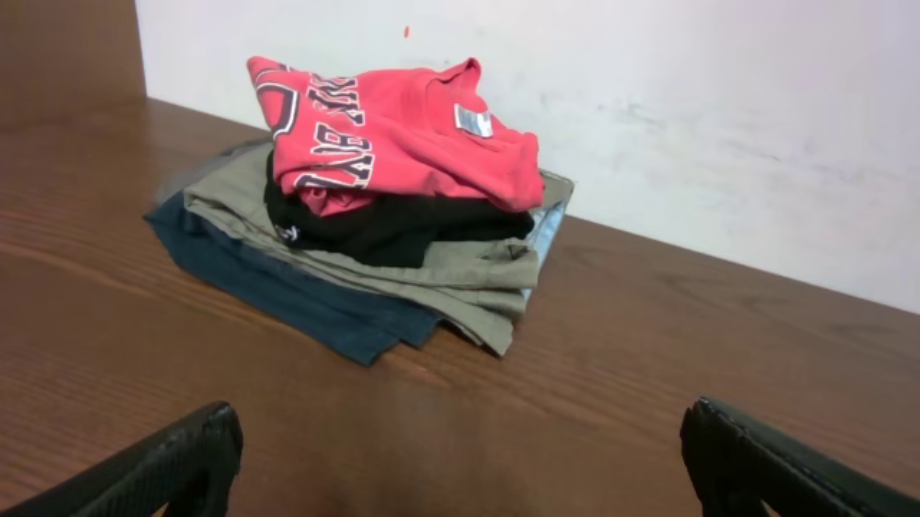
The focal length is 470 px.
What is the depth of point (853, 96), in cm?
48.7
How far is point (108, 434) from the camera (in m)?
0.242
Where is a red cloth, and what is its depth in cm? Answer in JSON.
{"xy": [368, 137], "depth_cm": 35.6}
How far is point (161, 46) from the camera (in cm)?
59.5
